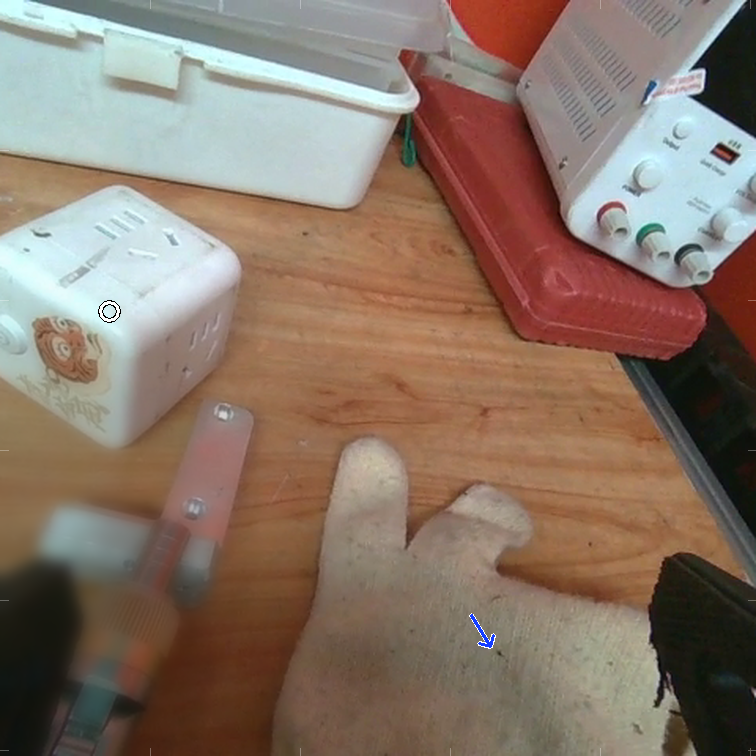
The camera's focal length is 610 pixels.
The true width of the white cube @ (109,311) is 7.7 cm.
